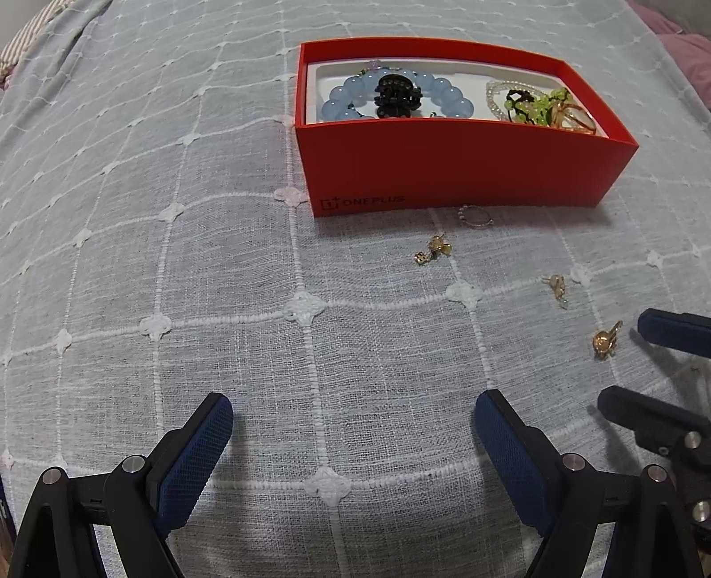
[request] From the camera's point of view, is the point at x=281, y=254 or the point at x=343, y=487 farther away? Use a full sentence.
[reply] Of the point at x=343, y=487 and the point at x=281, y=254, the one with the larger depth is the point at x=281, y=254.
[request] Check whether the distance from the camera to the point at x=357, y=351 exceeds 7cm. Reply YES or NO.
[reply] YES
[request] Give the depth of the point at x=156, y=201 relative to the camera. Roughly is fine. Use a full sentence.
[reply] The distance from the camera to the point at x=156, y=201 is 17cm.
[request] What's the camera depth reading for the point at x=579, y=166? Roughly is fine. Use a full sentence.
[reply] Relative to the camera, the point at x=579, y=166 sits at a depth of 13cm.
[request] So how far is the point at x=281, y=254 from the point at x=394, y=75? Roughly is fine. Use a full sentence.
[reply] The distance separating the point at x=281, y=254 and the point at x=394, y=75 is roughly 10cm.
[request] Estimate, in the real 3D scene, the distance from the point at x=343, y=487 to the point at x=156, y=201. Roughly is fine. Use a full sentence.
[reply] The point at x=343, y=487 and the point at x=156, y=201 sit about 18cm from each other.
